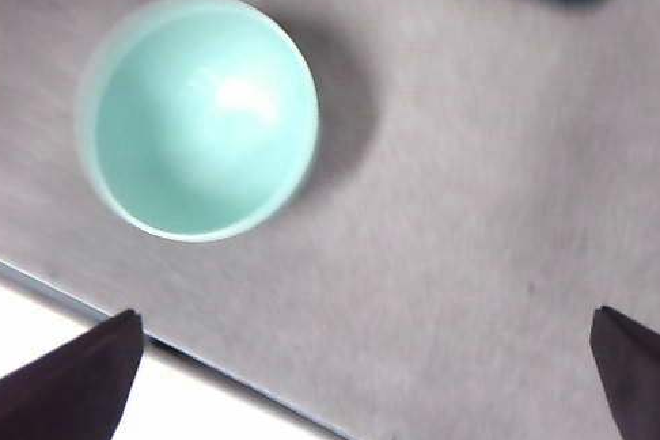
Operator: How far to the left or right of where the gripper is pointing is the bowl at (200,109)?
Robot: Left: 97 mm
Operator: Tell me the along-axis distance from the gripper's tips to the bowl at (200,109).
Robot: 245 mm
